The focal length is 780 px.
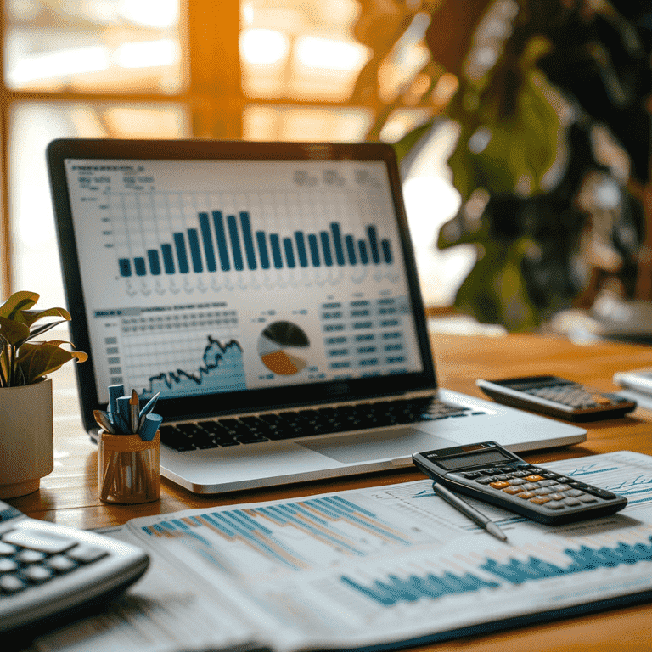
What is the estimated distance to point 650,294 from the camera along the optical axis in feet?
10.5

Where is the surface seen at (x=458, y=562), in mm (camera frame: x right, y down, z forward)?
(87, 155, 509)

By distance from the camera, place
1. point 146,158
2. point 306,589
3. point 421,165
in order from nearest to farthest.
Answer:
point 306,589, point 146,158, point 421,165

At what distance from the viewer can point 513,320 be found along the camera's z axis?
8.59 feet

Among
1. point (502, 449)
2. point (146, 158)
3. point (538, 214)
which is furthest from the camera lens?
point (538, 214)

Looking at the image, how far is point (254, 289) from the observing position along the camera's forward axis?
0.95 metres

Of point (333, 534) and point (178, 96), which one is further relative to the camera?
point (178, 96)

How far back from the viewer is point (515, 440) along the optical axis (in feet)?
2.56

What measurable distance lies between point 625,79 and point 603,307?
82cm

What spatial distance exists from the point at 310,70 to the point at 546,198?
119cm

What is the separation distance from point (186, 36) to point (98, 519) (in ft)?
9.06

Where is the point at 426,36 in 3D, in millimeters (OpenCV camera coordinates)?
(350, -1008, 2705)

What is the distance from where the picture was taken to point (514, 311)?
2623 millimetres

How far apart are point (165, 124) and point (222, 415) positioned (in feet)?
8.08

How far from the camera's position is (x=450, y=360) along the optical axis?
135 cm

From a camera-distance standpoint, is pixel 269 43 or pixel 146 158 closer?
pixel 146 158

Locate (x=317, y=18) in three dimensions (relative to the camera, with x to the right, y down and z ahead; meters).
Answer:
(-0.03, -1.29, 3.25)

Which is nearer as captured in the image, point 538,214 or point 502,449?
point 502,449

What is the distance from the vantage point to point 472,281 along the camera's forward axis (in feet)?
8.61

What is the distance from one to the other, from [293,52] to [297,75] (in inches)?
3.6

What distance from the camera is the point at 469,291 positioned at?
8.57 ft

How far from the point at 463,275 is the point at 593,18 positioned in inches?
49.1

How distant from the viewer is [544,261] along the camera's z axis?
273 centimetres
